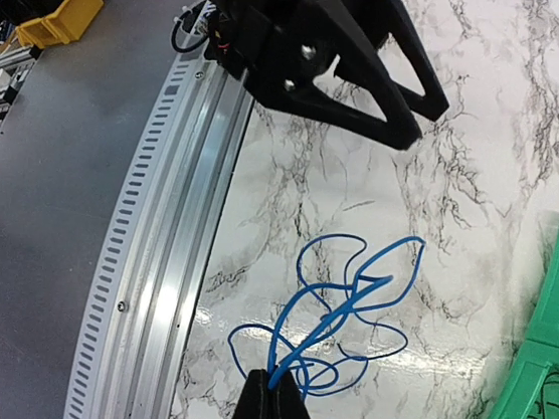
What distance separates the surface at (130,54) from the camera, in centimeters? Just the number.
44.3
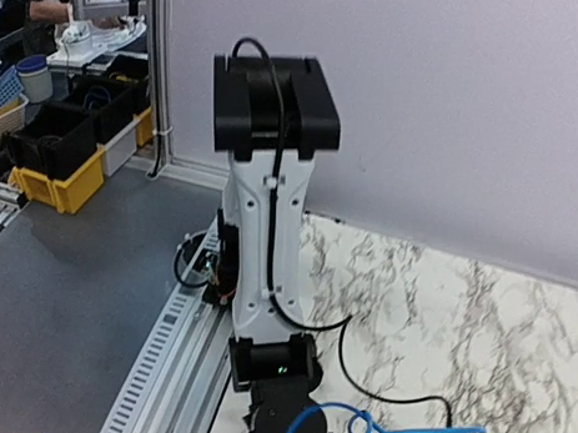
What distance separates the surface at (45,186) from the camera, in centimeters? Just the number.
69.0
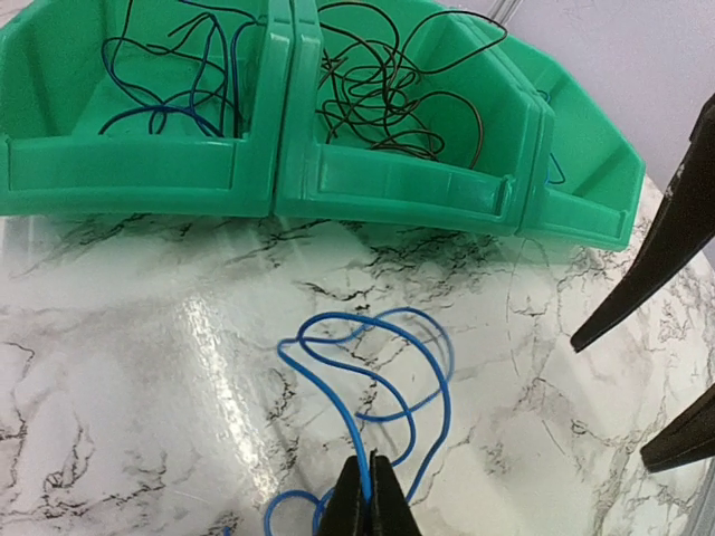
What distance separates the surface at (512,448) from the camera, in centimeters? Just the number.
14.9
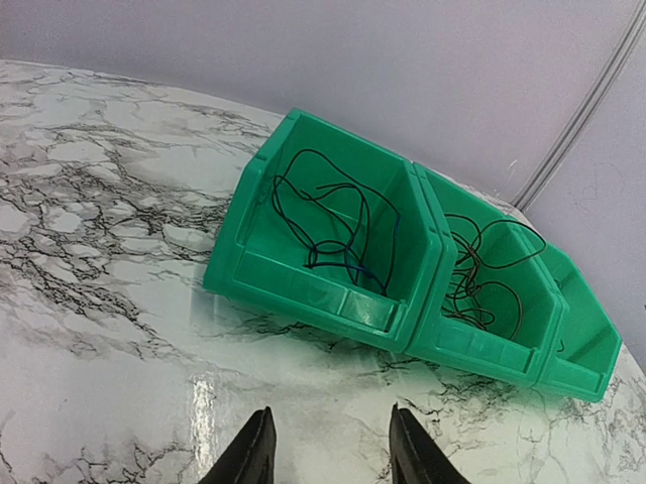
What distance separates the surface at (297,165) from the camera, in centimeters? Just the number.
30.5
